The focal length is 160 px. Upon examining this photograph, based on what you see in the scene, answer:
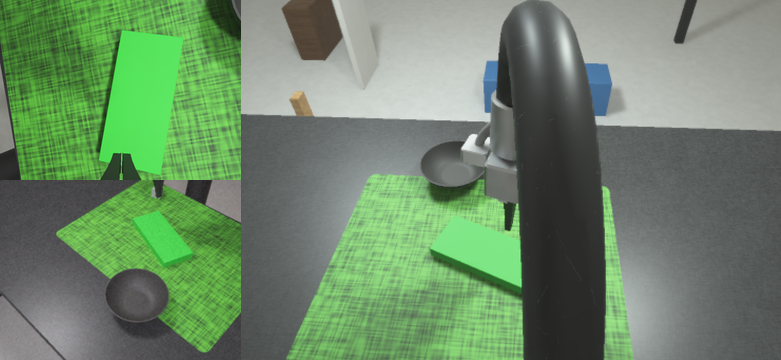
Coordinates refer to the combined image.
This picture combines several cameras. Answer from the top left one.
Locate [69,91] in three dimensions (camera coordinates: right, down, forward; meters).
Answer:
(-0.087, 0.003, 0.263)

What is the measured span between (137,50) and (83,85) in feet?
0.354

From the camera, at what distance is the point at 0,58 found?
283mm

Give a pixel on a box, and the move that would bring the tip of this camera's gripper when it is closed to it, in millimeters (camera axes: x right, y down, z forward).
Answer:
[141, 99], offset (30, -43, 96)

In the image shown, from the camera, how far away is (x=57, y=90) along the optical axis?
0.873 ft

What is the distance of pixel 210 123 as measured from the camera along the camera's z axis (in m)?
0.233

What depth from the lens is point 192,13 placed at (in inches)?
9.56

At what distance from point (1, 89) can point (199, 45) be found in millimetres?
1524

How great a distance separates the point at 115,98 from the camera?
23.0 centimetres

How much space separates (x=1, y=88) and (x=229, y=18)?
155.6 cm

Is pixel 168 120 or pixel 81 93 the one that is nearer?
pixel 168 120

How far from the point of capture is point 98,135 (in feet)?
0.832

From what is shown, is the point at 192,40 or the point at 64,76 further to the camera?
the point at 64,76

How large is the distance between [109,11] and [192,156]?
10.48 inches

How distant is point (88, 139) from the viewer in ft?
0.839

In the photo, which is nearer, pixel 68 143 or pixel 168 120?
pixel 168 120

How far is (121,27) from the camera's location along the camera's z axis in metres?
0.256

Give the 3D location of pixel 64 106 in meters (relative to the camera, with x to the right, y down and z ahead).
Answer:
(-0.094, 0.028, 0.263)
